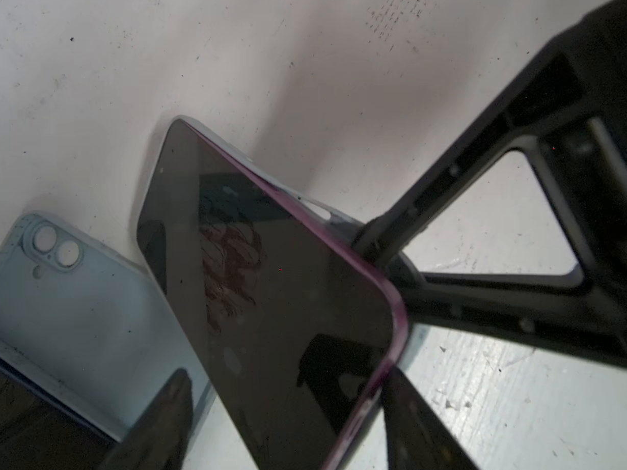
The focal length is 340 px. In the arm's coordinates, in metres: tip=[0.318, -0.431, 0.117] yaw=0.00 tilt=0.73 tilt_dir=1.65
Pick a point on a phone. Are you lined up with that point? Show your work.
Phone: at (262, 313)
Going straight down, the gripper lands at: (283, 378)
Error right in the picture ~ -0.007 m
Error up in the picture ~ 0.017 m
Picture right, in the arm's axes = (cos(yaw), sin(yaw)) = (cos(0.00), sin(0.00)) = (1.000, 0.000)
Picture up, in the arm's axes = (-sin(yaw), cos(yaw)) = (0.000, 1.000)
Move = error right * picture right + error up * picture up = -0.007 * (1.000, 0.000) + 0.017 * (0.000, 1.000) = (-0.007, 0.017) m
Goal = tip + move = (0.318, -0.431) + (-0.007, 0.017) = (0.311, -0.414) m
Length of the move = sqrt((-0.007)**2 + 0.017**2) = 0.018 m
Lined up (within 0.02 m)? 0.018 < 0.02, so yes
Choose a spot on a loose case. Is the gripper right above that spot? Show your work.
Loose case: at (72, 313)
Going straight down, the gripper lands at: (283, 378)
Error right in the picture ~ -0.129 m
Error up in the picture ~ 0.011 m
Picture right, in the arm's axes = (cos(yaw), sin(yaw)) = (cos(0.00), sin(0.00)) = (1.000, 0.000)
Picture up, in the arm's axes = (-sin(yaw), cos(yaw)) = (0.000, 1.000)
Move = error right * picture right + error up * picture up = -0.129 * (1.000, 0.000) + 0.011 * (0.000, 1.000) = (-0.129, 0.011) m
Goal = tip + move = (0.318, -0.431) + (-0.129, 0.011) = (0.189, -0.420) m
Length of the move = sqrt((-0.129)**2 + 0.011**2) = 0.129 m
Lined up (within 0.02 m)? 0.129 >= 0.02, so no
